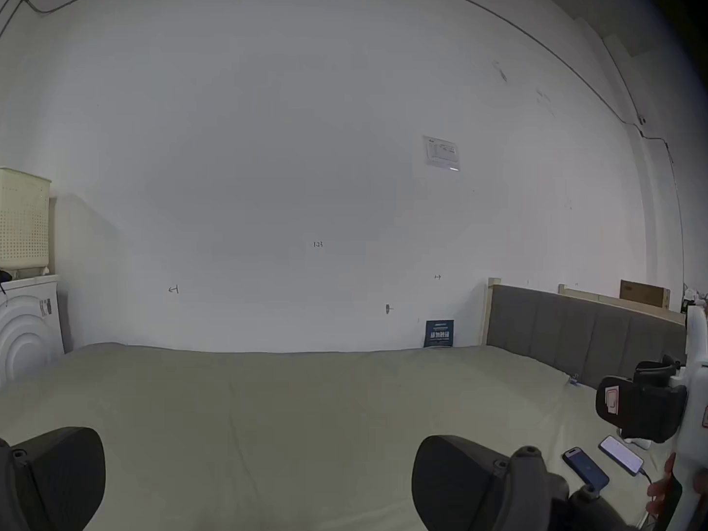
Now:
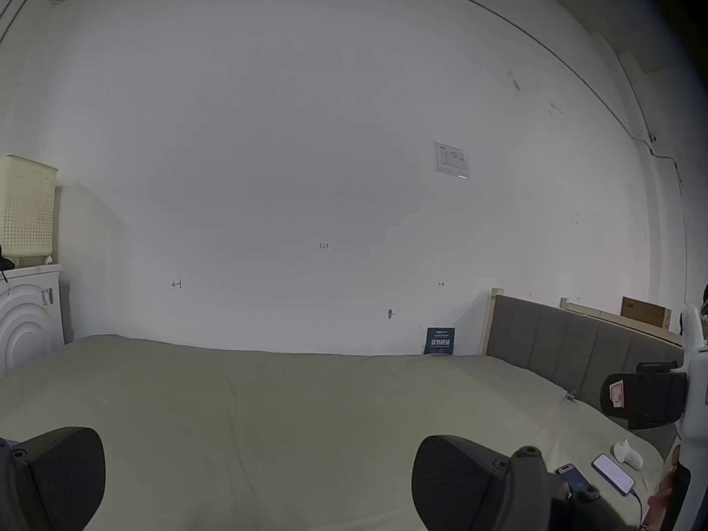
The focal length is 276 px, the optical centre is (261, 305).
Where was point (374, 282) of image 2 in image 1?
[370, 278]
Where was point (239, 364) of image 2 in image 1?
[238, 365]
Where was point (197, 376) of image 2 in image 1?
[197, 379]
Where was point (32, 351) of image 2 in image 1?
[32, 362]
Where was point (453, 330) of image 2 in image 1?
[452, 321]
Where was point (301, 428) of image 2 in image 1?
[303, 425]
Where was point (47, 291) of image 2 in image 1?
[46, 301]
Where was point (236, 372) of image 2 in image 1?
[236, 373]
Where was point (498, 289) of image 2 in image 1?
[495, 278]
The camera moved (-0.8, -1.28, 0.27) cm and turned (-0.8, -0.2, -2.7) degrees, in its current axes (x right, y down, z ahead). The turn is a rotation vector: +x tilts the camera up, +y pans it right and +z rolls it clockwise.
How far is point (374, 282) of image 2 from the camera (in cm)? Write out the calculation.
In image 1: (370, 278)
Lens distortion: too large to triangulate
Depth by eye ≈ 116.7 cm
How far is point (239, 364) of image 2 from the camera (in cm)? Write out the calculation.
In image 1: (238, 365)
Lens distortion: small
With the camera's turn undone = (238, 365) rotated by (0.8, 0.2, 2.7) degrees = (236, 360)
Parallax in y = 360 - 364 = -4 px, too small to triangulate
Depth by eye ≈ 100.8 cm
